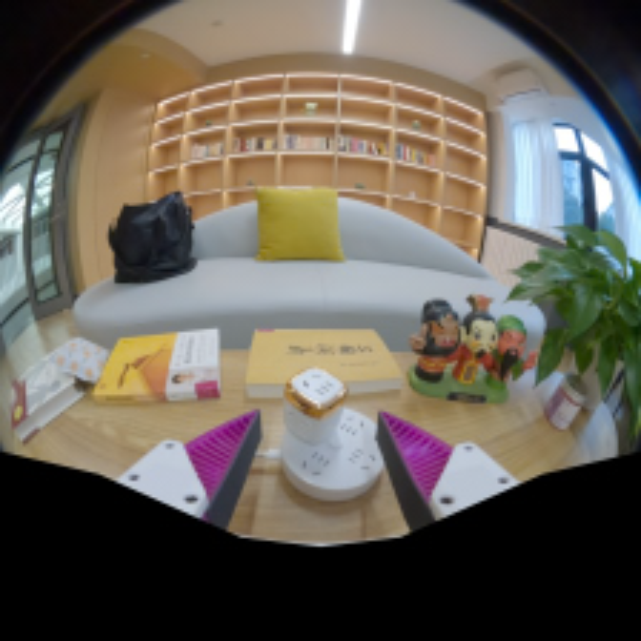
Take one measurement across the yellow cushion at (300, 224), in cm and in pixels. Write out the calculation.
Real size ≈ 35.5 cm
Edge pixels: (258, 224), (336, 224)
Size in the image = 336 - 258 = 78 px
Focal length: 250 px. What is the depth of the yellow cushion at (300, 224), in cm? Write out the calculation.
Distance = focal length × real size / size in the image = 250 × 35.5 / 78 = 113.8 cm
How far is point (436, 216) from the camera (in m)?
2.319
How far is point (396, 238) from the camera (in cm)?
118.5
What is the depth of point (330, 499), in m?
0.175
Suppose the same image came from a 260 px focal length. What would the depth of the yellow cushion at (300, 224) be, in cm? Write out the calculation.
Distance = focal length × real size / size in the image = 260 × 35.5 / 78 = 118.3 cm
